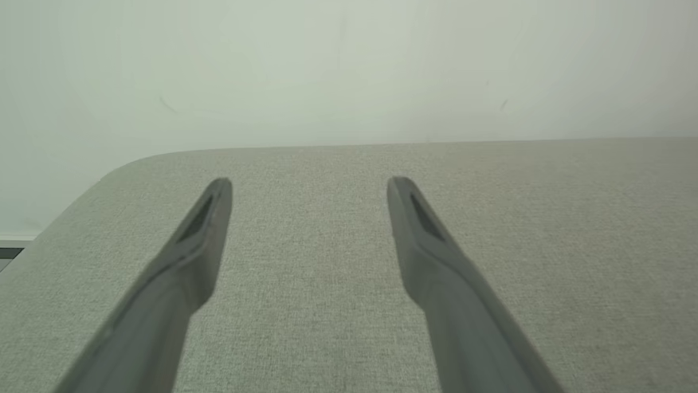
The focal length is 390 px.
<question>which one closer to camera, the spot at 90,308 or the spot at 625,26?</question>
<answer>the spot at 90,308</answer>
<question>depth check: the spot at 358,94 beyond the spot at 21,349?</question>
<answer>yes</answer>
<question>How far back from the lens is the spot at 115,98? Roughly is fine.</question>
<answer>669 mm</answer>
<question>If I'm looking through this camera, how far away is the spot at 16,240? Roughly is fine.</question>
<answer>828 mm</answer>
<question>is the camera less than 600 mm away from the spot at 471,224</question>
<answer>yes</answer>
